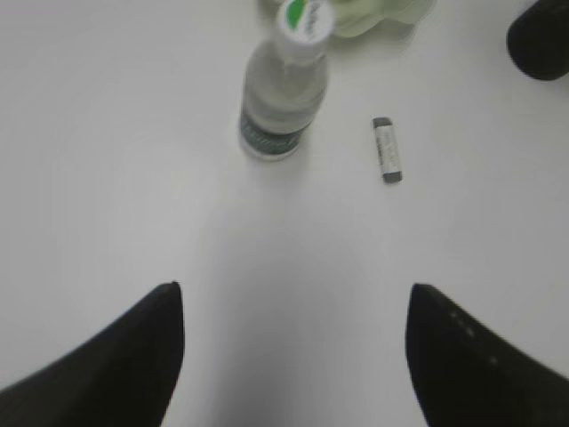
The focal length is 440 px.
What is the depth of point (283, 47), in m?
0.24
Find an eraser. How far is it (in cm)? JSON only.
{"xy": [386, 149], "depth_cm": 40.5}
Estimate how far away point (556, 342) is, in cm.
40.6
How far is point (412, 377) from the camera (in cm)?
11.6
